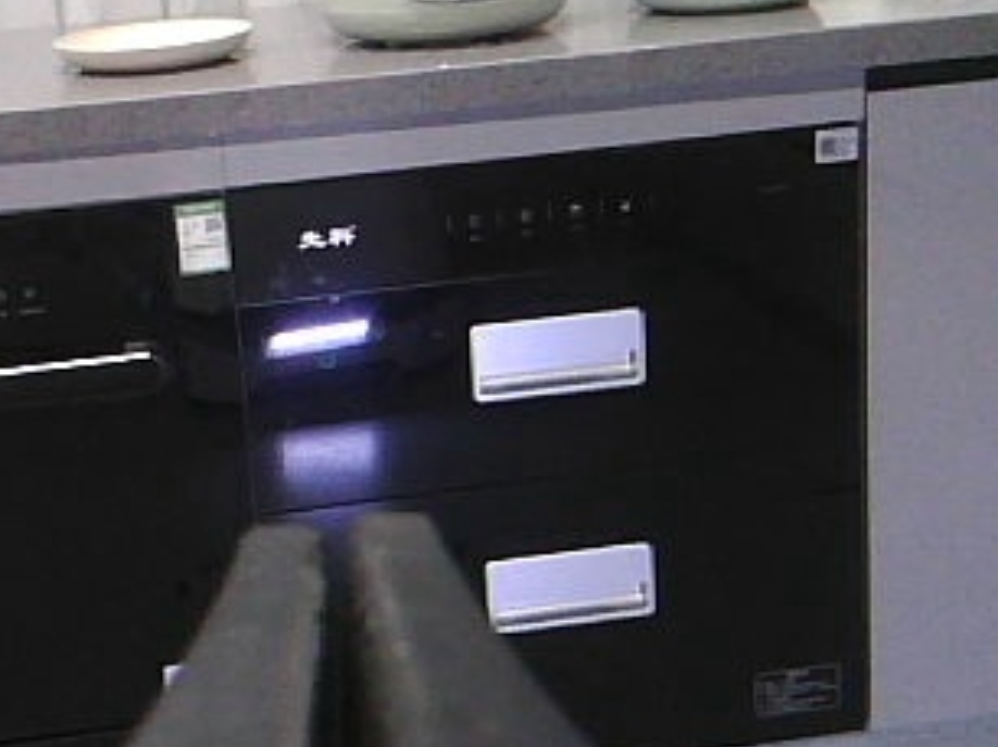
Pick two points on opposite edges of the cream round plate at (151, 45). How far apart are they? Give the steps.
True size ≈ 17.1 cm
Edge pixels: (64, 52), (246, 38)
Apparent size = √((246 - 64)² + (52 - 38)²) = 183 px
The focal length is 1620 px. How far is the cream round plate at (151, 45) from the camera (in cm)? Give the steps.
Distance = focal length × true size / apparent size = 1620 × 17.1 / 183 = 151.4 cm
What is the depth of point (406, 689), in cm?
9.2
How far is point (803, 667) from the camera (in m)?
1.596
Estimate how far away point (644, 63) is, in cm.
141.9
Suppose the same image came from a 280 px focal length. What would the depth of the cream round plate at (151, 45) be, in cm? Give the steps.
Distance = focal length × true size / apparent size = 280 × 17.1 / 183 = 26.2 cm
